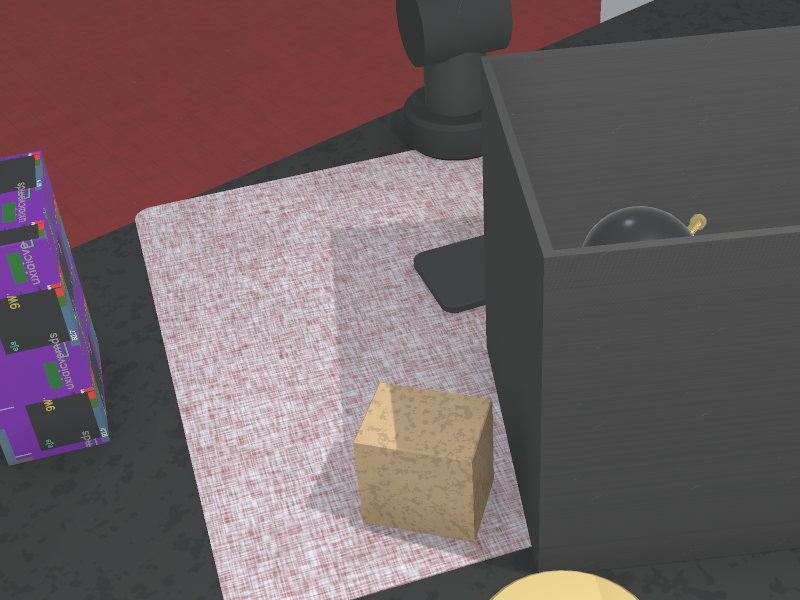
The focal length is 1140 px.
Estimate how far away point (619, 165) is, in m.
0.704
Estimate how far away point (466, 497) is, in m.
0.633
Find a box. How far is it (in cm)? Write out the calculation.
Pixel: (425, 461)
Edges: (413, 530), (433, 391)
Size in the image = √((433 − 413)² + (530 − 391)²) = 140 px
Physical size ≈ 8.2 cm
Distance = focal length × physical size / size in the image = 1140 × 8.2 / 140 = 66.8 cm
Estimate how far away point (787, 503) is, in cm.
61.4
